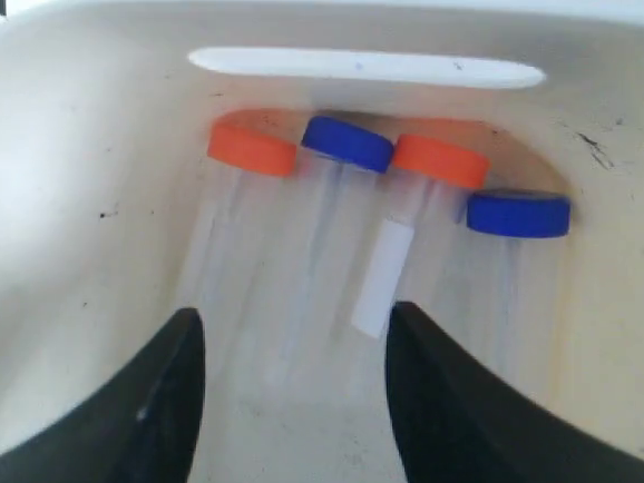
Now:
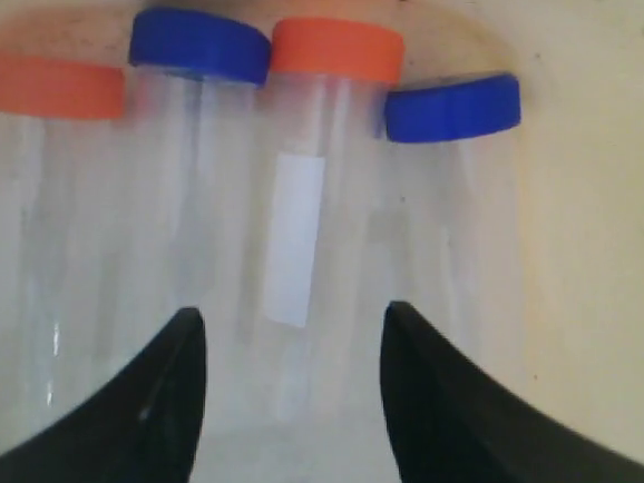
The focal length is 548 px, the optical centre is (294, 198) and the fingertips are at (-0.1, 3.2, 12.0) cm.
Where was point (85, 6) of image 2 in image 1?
[282, 107]
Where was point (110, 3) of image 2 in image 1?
[297, 108]
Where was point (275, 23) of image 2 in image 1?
[398, 137]
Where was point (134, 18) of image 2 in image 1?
[309, 119]
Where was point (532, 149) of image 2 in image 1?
[575, 255]
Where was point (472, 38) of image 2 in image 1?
[543, 167]
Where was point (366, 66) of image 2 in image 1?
[456, 174]
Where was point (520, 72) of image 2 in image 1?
[573, 199]
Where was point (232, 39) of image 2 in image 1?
[368, 143]
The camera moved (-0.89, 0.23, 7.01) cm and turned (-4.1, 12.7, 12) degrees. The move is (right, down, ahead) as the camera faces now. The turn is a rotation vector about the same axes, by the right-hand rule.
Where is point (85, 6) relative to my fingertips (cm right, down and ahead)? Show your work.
Match in image 1: (282, 107)
Lens distortion: small
With the camera's turn undone = (282, 107) rotated by (4.1, -12.7, -12) degrees = (133, 80)
Shift in y = 80 - 6 = 74 px
Pixels from centre = 80 - 198 = -118 px
Depth = (focal length · move down - pixels from centre · move ahead) / shift = (548 · 0.23 - (-118) · 7.01) / 74 = (126.04 - (-827.18)) / 74 = 953.22 / 74 = 12.9 cm
Right of the camera = (x - centre x) · depth / focal length = (85 - 294) · 12.9 / 548 = -4.9 cm
Down from the camera = (y - centre y) · depth / focal length = (6 - 198) · 12.9 / 548 = -4.5 cm
From the fingertips = (right, down, depth) - fingertips = (-4.9, -4.5, 12.9) - (-0.1, 3.2, 12.0) = (-4.8, -7.7, 0.9) cm
If I closed now, would that point be between the fingertips? no
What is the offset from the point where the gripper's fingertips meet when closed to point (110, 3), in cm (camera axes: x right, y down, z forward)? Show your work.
Match in image 1: (297, 108)
Lens distortion: small
With the camera's turn undone = (297, 108) rotated by (4.1, -12.7, -12) degrees = (150, 79)
Shift in y = 79 - 3 = 76 px
Pixels from centre = 79 - 198 = -119 px
Depth = (focal length · move down - pixels from centre · move ahead) / shift = (548 · 0.23 - (-119) · 7.01) / 76 = (126.04 - (-834.19)) / 76 = 960.23 / 76 = 12.6 cm
Right of the camera = (x - centre x) · depth / focal length = (110 - 294) · 12.6 / 548 = -4.2 cm
Down from the camera = (y - centre y) · depth / focal length = (3 - 198) · 12.6 / 548 = -4.5 cm
From the fingertips = (right, down, depth) - fingertips = (-4.2, -4.5, 12.6) - (-0.1, 3.2, 12.0) = (-4.1, -7.7, 0.6) cm
If I closed now, would that point be between the fingertips? no
